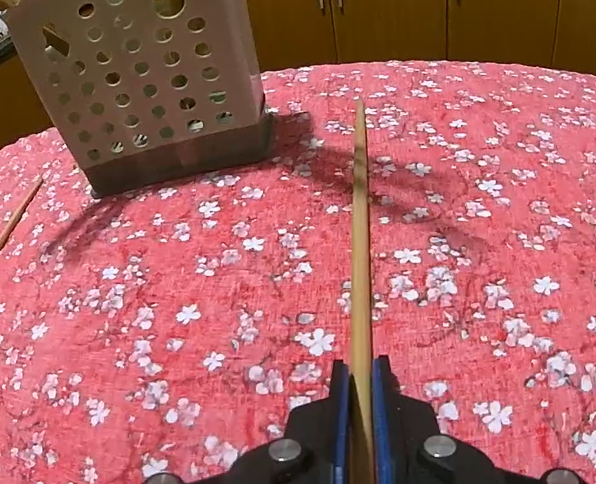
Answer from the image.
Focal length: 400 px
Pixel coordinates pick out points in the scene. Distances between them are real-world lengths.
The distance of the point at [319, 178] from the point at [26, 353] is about 0.180 m.
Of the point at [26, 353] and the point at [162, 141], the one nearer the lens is the point at [26, 353].
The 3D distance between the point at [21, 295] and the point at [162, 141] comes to 0.125 m.
